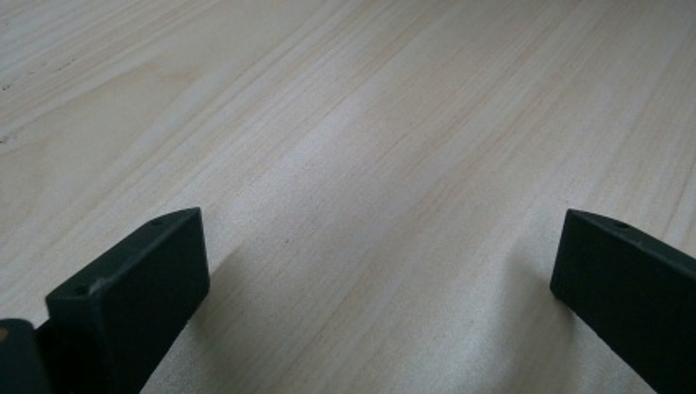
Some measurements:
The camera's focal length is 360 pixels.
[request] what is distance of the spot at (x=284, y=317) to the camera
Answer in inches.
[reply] 3.7 inches from the camera.
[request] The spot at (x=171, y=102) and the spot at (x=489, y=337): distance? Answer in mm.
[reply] Close to 127 millimeters.
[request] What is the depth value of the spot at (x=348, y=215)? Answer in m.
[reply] Roughly 0.108 meters.
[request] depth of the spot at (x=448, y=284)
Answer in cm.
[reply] The spot at (x=448, y=284) sits about 9.9 centimeters away.
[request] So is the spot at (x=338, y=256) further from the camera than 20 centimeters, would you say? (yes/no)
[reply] No
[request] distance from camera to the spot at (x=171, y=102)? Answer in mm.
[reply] Depth: 127 millimeters.
